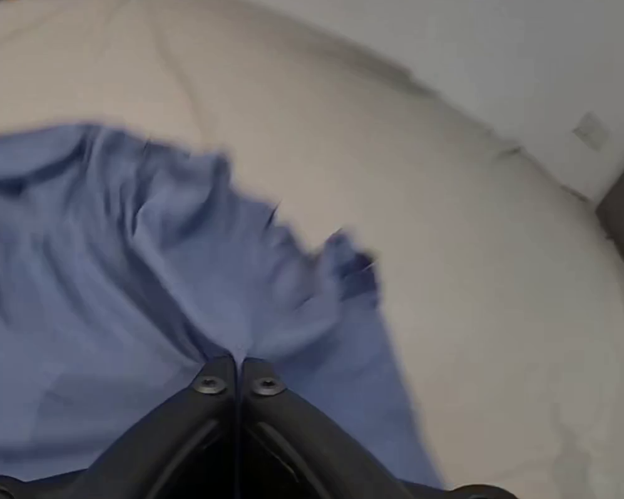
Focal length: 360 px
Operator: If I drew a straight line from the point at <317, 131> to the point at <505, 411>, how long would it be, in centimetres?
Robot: approx. 45.2cm
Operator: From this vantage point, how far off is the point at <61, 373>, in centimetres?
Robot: approx. 16.2cm
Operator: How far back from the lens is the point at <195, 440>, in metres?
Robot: approx. 0.070m
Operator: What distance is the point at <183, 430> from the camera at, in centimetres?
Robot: approx. 7.1cm
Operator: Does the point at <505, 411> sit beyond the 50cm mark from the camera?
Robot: no
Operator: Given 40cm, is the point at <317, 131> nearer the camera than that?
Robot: no
